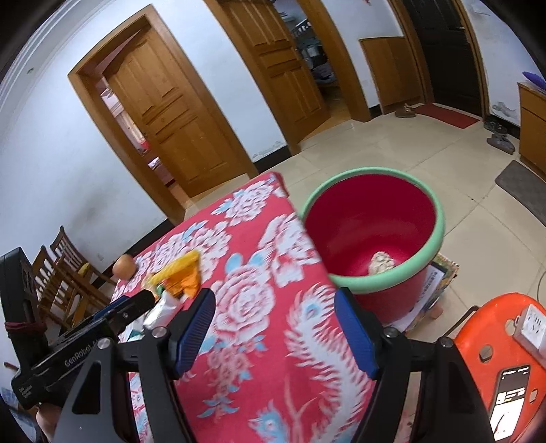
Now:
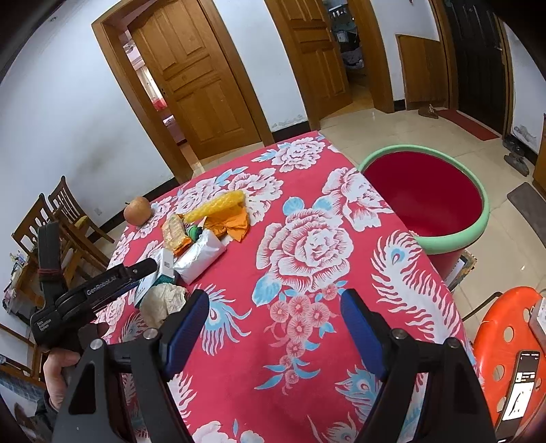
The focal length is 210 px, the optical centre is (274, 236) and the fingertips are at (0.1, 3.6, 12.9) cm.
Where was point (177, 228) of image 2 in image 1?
[151, 286]
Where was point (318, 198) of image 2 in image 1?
[254, 253]
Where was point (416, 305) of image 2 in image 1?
[324, 361]
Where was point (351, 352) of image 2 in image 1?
[261, 396]
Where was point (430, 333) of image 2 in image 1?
[335, 389]
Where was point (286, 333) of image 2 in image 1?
[218, 376]
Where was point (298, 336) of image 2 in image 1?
[225, 380]
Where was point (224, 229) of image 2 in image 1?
[181, 288]
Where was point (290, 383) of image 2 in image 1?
[219, 415]
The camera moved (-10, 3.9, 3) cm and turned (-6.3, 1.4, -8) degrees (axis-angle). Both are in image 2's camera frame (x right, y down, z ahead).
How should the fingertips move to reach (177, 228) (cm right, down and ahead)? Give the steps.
Same point in image 1: (151, 286)
Lens distortion: too large to triangulate
Depth ≈ 31.3 cm
Right of the camera ≈ -15.6 cm
Down from the camera ≈ -1.3 cm
From the fingertips = (right, down, depth) - fingertips = (-15.6, -1.3, 31.3) - (0.1, 3.6, 12.9) = (-15.7, -4.9, 18.4) cm
Would closing now pinch that exact spot? no
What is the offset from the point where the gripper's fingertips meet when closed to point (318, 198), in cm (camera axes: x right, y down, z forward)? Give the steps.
Same point in image 1: (254, 253)
Lens distortion: small
Corrected for the turn = (254, 253) rotated by (6.3, -1.4, 8) degrees = (248, 227)
Disparity in x = 248 - 318 = -70 px
Pixels from centre = 248 - 274 = -26 px
Depth = (focal length · move right - pixels from centre · move ahead) / disparity = (210 · (-10) - (-26) · 3) / (-70) = (-2100 - (-78)) / (-70) = -2022 / (-70) = 28.9 cm
Right of the camera ≈ 6.2 cm
Down from the camera ≈ -5.4 cm
From the fingertips = (right, down, depth) - fingertips = (6.2, -5.4, 28.9) - (0.1, 3.6, 12.9) = (6.1, -9.0, 16.0) cm
Would closing now pinch that exact spot? no
